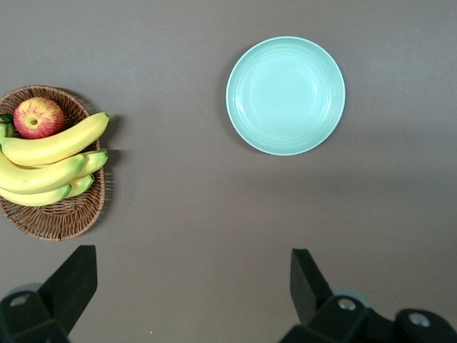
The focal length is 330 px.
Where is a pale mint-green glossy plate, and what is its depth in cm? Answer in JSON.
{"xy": [285, 89], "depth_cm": 57.1}
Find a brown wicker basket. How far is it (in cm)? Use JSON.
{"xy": [64, 220], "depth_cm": 61.0}
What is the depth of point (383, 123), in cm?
57.8
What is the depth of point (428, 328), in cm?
9.1
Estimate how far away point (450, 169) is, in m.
0.586
